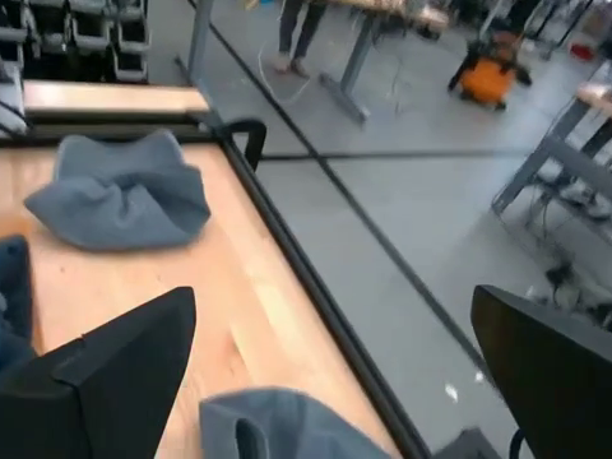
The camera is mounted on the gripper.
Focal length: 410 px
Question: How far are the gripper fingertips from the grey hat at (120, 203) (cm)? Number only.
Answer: 44.4

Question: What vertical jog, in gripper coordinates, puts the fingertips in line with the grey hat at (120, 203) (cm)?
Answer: 8.6 down

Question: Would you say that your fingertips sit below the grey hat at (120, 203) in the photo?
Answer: yes

